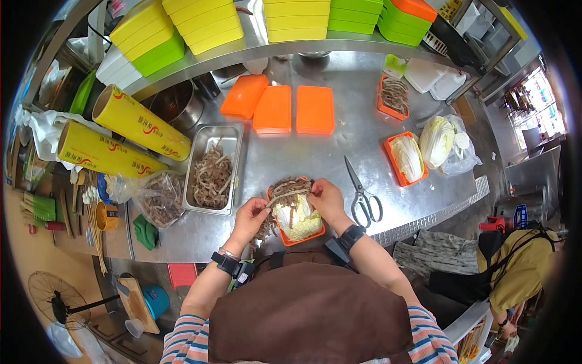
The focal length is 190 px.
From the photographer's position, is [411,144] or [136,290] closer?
[411,144]

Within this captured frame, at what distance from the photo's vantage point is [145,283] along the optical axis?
40.35 inches

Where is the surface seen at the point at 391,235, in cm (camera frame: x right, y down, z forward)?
(81.2, 41.8, 125.8)

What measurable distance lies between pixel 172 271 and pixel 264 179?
0.981m

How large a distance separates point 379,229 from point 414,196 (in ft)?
0.594

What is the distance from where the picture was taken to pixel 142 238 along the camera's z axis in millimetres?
466

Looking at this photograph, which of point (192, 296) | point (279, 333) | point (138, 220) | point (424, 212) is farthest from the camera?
point (424, 212)

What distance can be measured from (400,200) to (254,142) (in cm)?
50.6

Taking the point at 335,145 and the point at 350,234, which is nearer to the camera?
the point at 350,234

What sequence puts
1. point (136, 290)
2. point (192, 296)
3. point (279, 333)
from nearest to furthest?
point (279, 333)
point (192, 296)
point (136, 290)

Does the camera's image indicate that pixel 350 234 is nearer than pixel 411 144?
Yes

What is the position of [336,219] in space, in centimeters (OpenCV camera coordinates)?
(11.1, 8.7, 41.4)

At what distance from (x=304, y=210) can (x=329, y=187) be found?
0.280 ft

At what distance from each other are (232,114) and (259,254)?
1.374ft

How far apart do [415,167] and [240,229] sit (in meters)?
0.537

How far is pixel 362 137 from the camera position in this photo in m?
0.560

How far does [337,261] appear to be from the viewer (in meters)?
0.393

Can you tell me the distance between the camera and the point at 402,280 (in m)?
0.269

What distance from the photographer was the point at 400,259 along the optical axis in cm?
108.3

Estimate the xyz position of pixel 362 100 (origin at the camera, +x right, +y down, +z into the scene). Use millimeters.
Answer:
(268, -292, 586)

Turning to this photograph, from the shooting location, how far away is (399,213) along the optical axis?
0.513 metres

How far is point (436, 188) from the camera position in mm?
529

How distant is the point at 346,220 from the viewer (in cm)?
41.6
